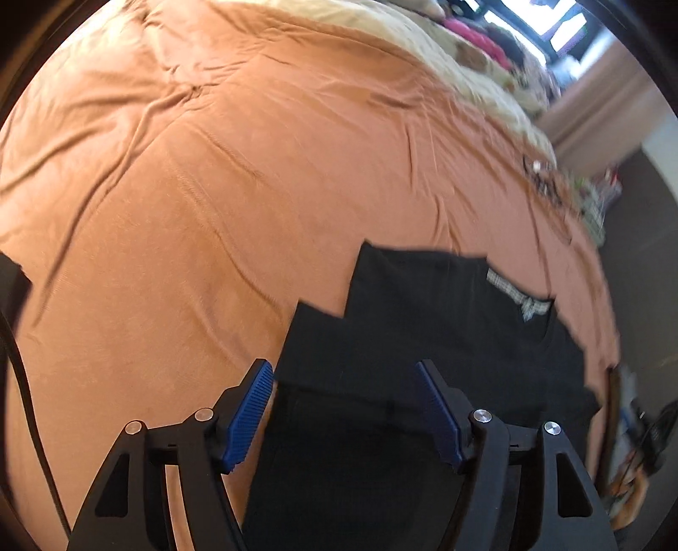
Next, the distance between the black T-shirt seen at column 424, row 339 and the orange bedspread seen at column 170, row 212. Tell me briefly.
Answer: Close to 25.0 cm.
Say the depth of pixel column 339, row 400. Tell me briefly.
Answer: Estimated at 16.6 cm.
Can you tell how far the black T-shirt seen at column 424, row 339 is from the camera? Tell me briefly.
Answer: Depth: 21.2 cm.
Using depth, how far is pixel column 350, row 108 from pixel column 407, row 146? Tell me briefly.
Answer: Roughly 11.3 cm in a straight line.
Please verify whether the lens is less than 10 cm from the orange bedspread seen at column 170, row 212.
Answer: No
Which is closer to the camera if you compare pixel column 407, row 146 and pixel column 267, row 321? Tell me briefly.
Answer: Pixel column 267, row 321 sits closer.
